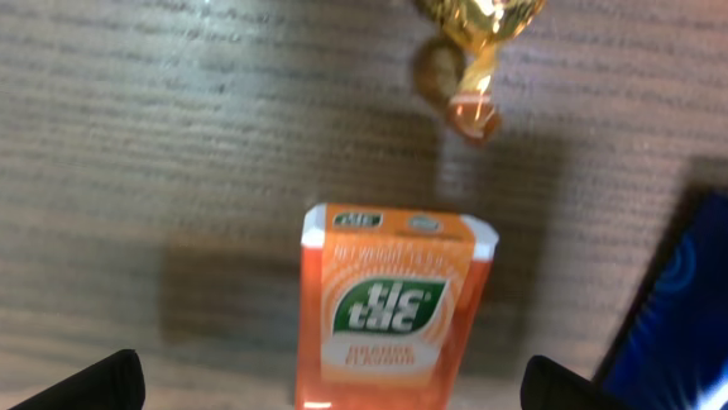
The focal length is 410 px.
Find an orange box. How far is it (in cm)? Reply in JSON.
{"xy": [396, 263], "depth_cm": 8.0}
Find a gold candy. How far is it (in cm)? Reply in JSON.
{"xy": [482, 23], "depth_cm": 6.6}
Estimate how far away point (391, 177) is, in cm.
8.9
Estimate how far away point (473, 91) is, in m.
0.07
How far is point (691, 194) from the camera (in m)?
0.09
